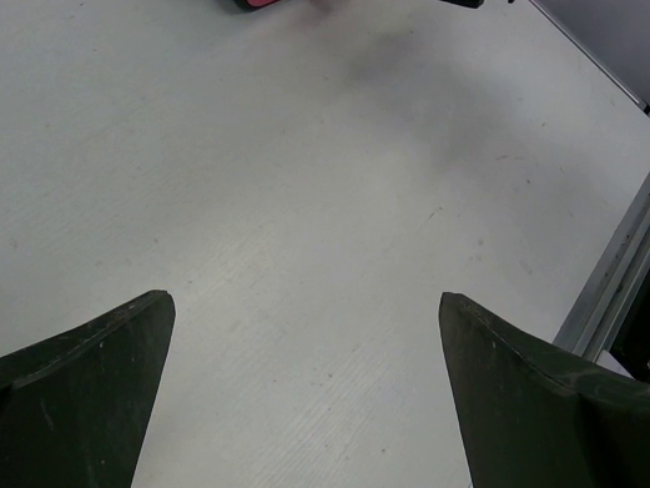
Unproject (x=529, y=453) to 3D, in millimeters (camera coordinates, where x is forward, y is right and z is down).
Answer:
(84, 36, 36)

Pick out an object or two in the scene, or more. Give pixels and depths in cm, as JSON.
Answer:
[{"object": "metal rail", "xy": [630, 268], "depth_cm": 49.4}]

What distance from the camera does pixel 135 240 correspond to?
345mm

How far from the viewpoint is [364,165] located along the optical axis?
0.434m

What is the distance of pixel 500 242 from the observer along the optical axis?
1.490 ft

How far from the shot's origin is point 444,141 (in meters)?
0.475

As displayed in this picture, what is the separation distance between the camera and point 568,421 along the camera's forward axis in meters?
0.070

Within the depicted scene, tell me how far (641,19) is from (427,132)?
361mm

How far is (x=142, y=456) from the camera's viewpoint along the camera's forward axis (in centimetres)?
30.1

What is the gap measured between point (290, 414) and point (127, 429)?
23.3 centimetres

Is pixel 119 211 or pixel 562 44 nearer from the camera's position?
pixel 119 211

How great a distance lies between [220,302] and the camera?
35.0cm

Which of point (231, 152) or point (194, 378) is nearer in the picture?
point (194, 378)

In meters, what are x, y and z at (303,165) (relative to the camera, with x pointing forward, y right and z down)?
(0.413, -0.018, -0.066)

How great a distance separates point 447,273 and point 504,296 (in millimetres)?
59

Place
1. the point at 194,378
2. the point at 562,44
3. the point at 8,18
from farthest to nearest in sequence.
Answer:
1. the point at 562,44
2. the point at 8,18
3. the point at 194,378

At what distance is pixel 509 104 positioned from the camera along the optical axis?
52.5cm

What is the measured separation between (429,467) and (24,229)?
33.0cm
